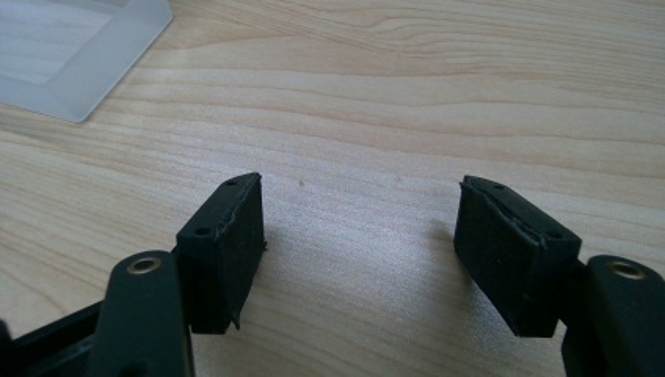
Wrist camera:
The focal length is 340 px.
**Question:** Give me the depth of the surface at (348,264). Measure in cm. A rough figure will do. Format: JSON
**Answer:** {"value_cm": 11}

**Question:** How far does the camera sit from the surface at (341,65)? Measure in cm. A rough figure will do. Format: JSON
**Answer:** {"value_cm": 15}

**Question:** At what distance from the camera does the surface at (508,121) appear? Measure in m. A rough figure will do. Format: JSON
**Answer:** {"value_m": 0.13}

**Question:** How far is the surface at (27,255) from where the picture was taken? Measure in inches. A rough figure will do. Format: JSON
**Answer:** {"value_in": 4}

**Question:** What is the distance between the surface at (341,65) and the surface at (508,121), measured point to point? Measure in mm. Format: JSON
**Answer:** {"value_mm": 72}

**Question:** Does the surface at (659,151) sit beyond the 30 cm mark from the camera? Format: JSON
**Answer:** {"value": false}

